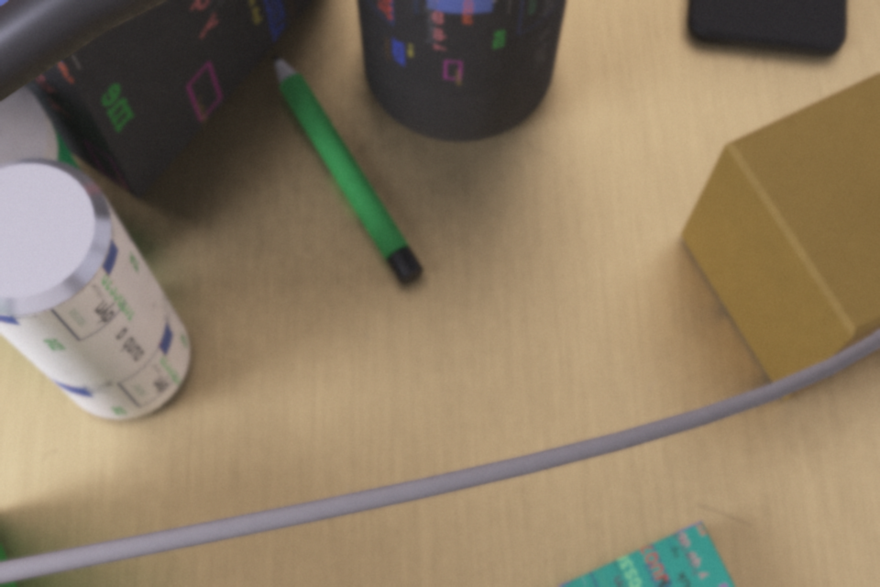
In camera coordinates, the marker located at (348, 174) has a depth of 19.8 inches.
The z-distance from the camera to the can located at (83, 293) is 14.2 inches.
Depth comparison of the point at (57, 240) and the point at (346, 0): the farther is the point at (346, 0).
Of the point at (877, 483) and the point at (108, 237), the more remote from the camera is the point at (877, 483).
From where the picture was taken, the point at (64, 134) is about 19.5 inches away.
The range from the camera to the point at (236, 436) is 18.7 inches.
